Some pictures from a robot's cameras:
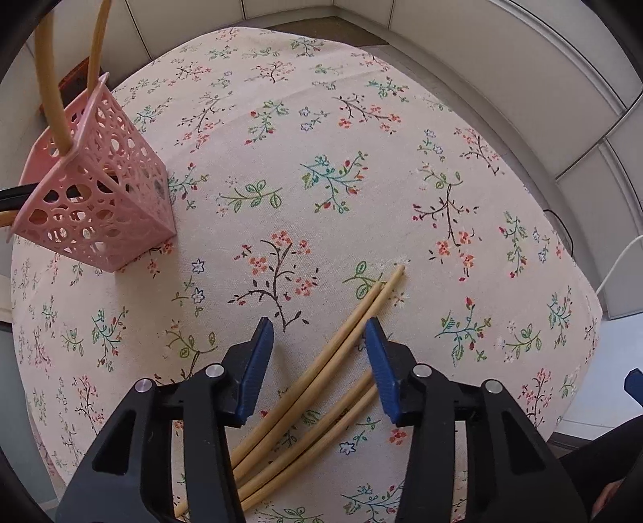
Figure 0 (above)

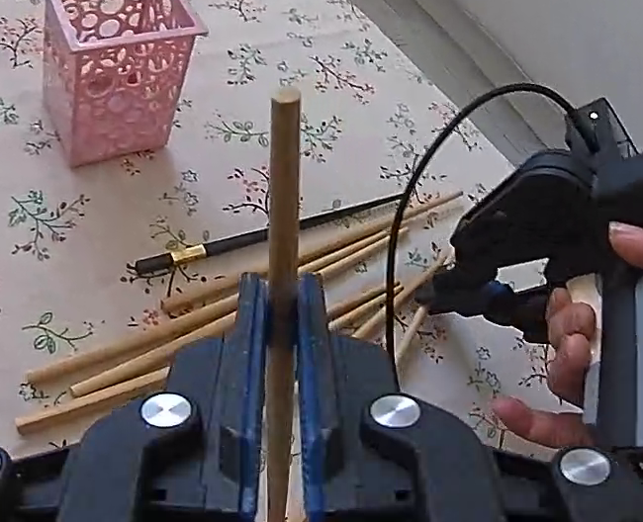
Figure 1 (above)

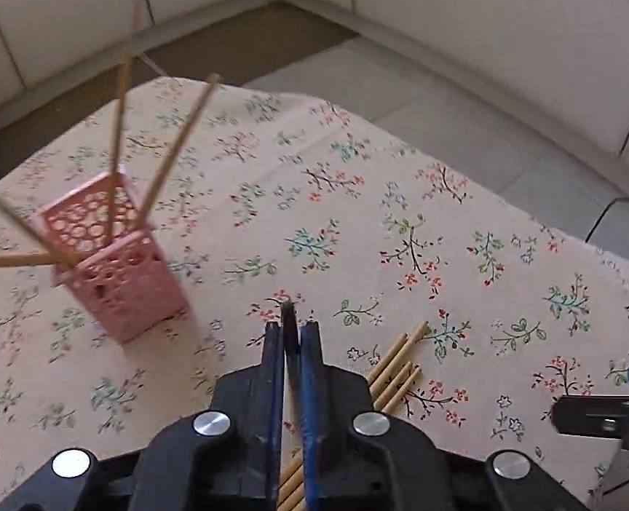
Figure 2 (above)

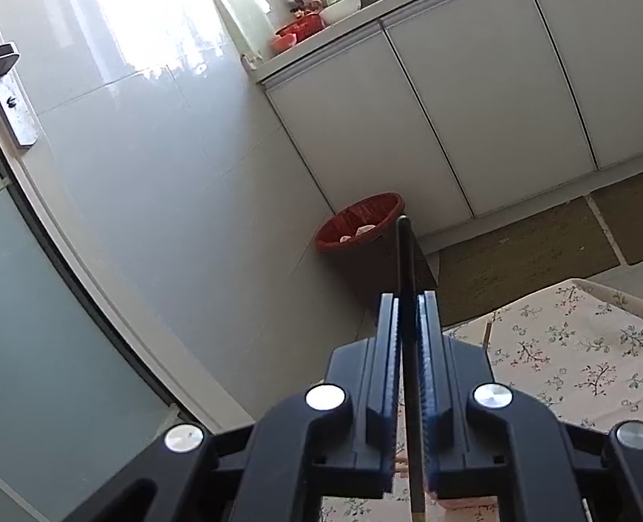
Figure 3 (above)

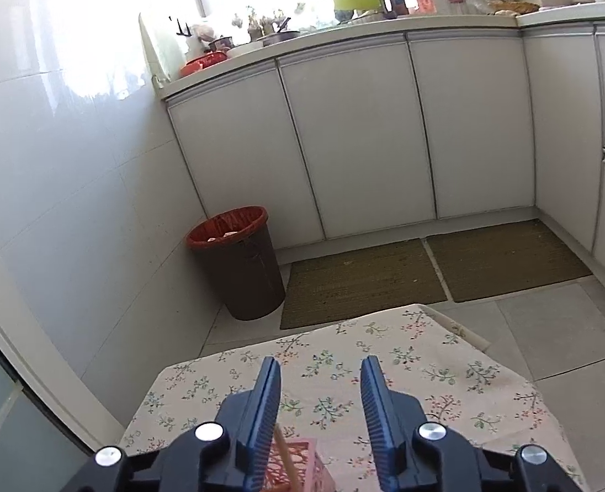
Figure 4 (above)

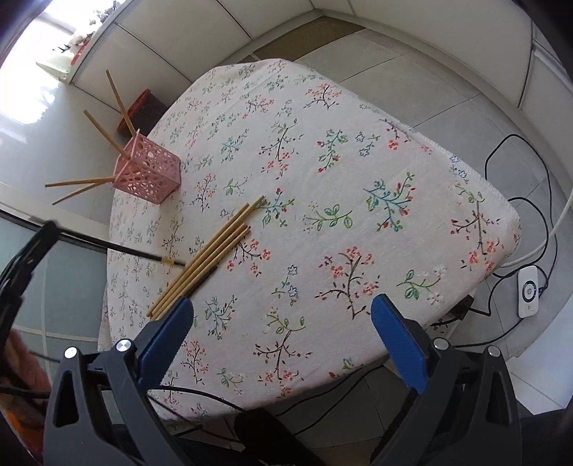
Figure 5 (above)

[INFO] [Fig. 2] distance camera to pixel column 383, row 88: 0.959 m
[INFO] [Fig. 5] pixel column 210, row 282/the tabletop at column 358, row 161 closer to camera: The tabletop at column 358, row 161
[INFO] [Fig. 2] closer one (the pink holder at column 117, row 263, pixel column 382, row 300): The pink holder at column 117, row 263
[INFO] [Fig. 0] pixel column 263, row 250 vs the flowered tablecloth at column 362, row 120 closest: Pixel column 263, row 250
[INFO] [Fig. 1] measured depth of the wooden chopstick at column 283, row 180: 0.108 m
